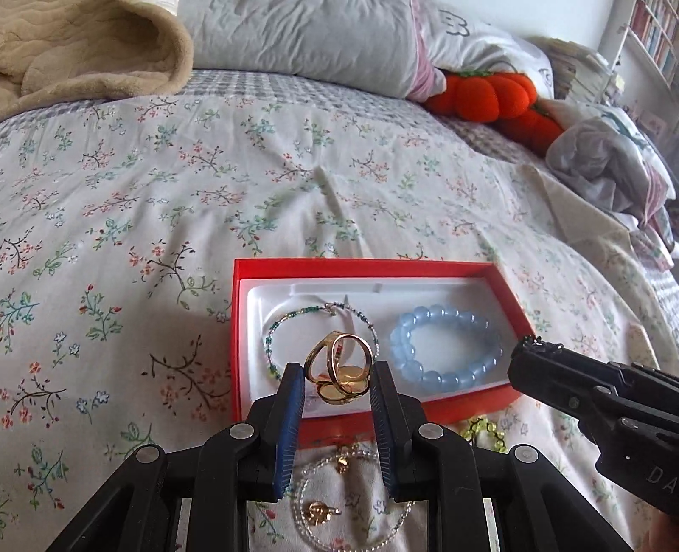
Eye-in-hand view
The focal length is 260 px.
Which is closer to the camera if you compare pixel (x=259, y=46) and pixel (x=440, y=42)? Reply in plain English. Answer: Pixel (x=259, y=46) is closest.
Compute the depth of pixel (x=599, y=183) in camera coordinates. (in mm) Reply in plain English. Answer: Estimated at 521 mm.
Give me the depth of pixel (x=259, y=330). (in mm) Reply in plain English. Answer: Its depth is about 164 mm.
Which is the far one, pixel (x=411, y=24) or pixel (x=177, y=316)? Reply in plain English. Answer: Pixel (x=411, y=24) is further away.
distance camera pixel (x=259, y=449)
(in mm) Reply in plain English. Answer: The camera is 72 mm from pixel (x=259, y=449).
